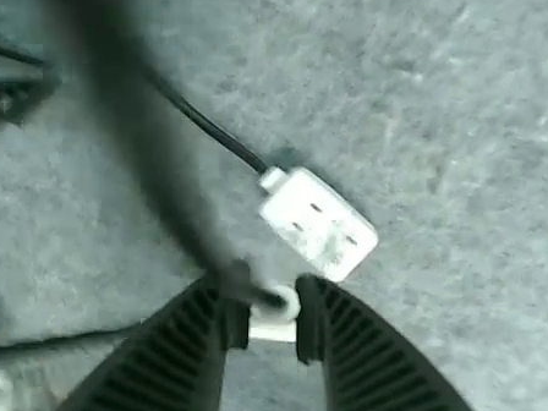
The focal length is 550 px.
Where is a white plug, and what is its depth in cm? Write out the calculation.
Pixel: (303, 211)
Edge pixels: (265, 173), (359, 262)
Apparent span = √((359 - 265)² + (262 - 173)²) = 129 px
Actual span ≈ 6.1 cm
Depth = focal length · actual span / apparent span = 550 · 6.1 / 129 = 26.0 cm
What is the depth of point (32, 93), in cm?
14.2
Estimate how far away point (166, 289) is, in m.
0.272
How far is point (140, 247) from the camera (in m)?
0.270
